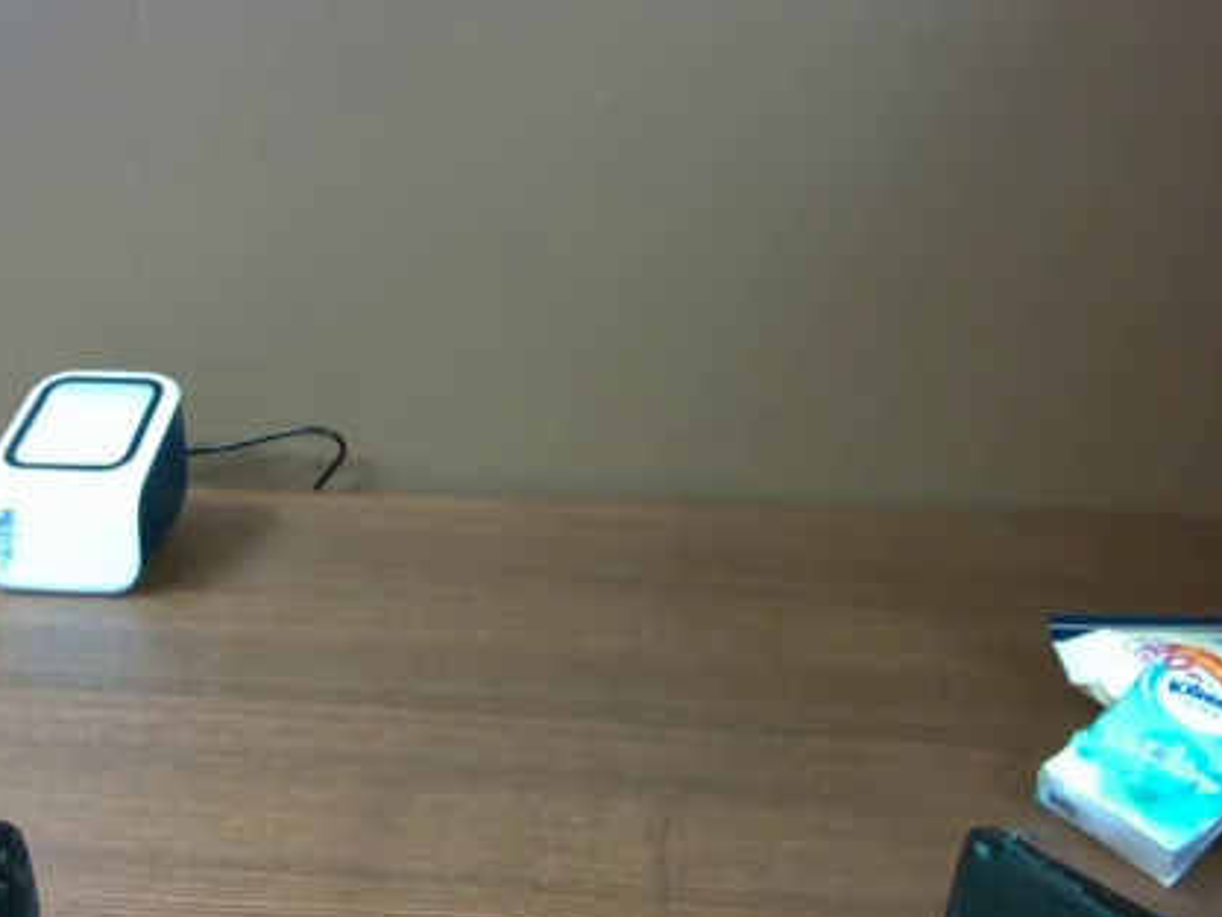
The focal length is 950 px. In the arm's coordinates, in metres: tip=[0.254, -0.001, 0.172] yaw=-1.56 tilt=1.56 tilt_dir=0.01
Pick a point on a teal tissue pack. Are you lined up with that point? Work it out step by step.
Teal tissue pack: pixel (1167, 771)
Going straight down, the gripper lands: below the image
Error right in the image ≈ 0.252 m
Error up in the image ≈ 0.203 m
Image right, in the arm's axes = (cos(yaw), sin(yaw)) = (cos(-1.56), sin(-1.56)) = (0.011, -1.000)
Image up, in the arm's axes = (-sin(yaw), cos(yaw)) = (1.000, 0.011)
Move = error right × image right + error up × image up = 0.252 × (0.011, -1.000) + 0.203 × (1.000, 0.011) = (0.206, -0.250) m
New position = tip + move = (0.254, -0.001) + (0.206, -0.250) = (0.460, -0.251) m
Distance to move = √(0.206² + (-0.250)²) = 0.324 m
Lined up (within 0.02 m)? 0.324 ≥ 0.02, so no
